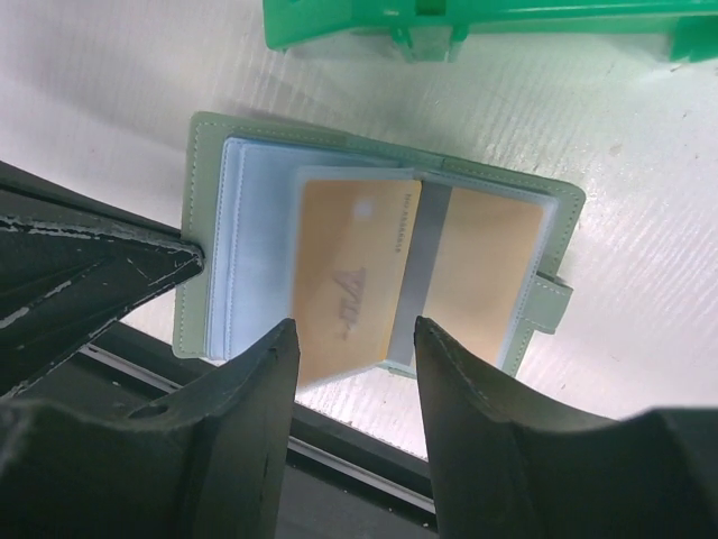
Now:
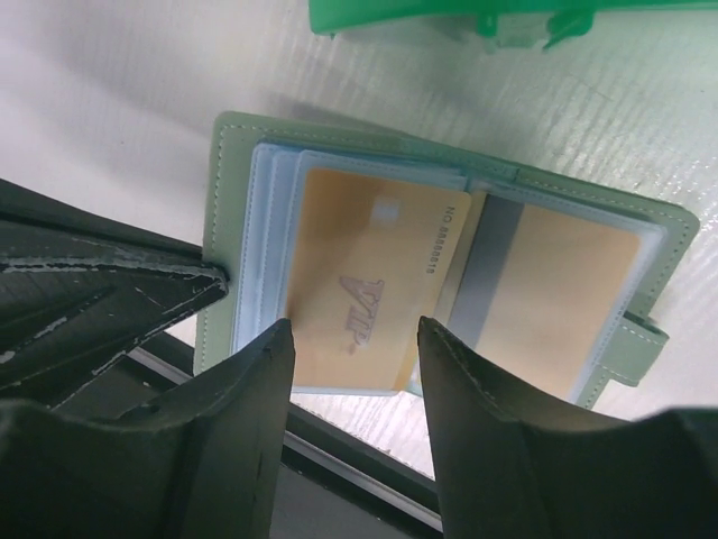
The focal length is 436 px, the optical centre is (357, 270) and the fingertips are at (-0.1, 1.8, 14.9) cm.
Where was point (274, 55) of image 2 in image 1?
[233, 71]
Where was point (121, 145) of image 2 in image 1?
[91, 153]
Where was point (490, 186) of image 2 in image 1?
[424, 174]
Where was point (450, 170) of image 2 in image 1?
[391, 162]
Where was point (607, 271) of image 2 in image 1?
[519, 237]
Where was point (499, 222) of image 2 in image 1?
[430, 202]
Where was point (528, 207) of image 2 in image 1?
[456, 189]
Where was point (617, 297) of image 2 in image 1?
[530, 258]
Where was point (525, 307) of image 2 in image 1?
[457, 272]
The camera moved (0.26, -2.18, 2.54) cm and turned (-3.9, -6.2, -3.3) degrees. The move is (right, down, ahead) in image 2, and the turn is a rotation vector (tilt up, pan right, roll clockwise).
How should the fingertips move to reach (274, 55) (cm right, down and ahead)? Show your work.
Match in image 1: (233, 71)
Lens distortion: small
Without the rotation = (233, 71) rotated by (3.9, 6.2, 3.3) degrees = (292, 34)
Parallax in y = 34 - 55 = -21 px
Pixels from centre = 34 - 270 = -236 px
Depth = (focal length * move down - pixels from centre * move ahead) / parallax = (436 * (-2.18) - (-236) * 2.54) / (-21) = (-950.48 - (-599.44)) / (-21) = -351.04 / (-21) = 16.7 cm
Right of the camera = (x - centre x) * depth / focal length = (274 - 357) * 16.7 / 436 = -3.2 cm
Down from the camera = (y - centre y) * depth / focal length = (55 - 270) * 16.7 / 436 = -8.2 cm
Offset = (right, down, depth) - fingertips = (-3.2, -8.2, 16.7) - (-0.1, 1.8, 14.9) = (-3.1, -10.0, 1.8) cm
Between the fingers? no
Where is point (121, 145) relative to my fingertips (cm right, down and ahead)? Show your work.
Match in image 1: (91, 153)
Lens distortion: small
Without the rotation = (91, 153) rotated by (3.9, 6.2, 3.3) degrees = (155, 115)
Parallax in x = 155 - 121 = 34 px
Pixels from centre = 155 - 357 = -202 px
Depth = (focal length * move right - pixels from centre * move ahead) / parallax = (436 * 0.26 - (-202) * 2.54) / 34 = (113.36 - (-513.08)) / 34 = 626.44 / 34 = 18.4 cm
Right of the camera = (x - centre x) * depth / focal length = (121 - 357) * 18.4 / 436 = -10.0 cm
Down from the camera = (y - centre y) * depth / focal length = (145 - 270) * 18.4 / 436 = -5.3 cm
Offset = (right, down, depth) - fingertips = (-10.0, -5.3, 18.4) - (-0.1, 1.8, 14.9) = (-9.9, -7.1, 3.5) cm
Between the fingers? no
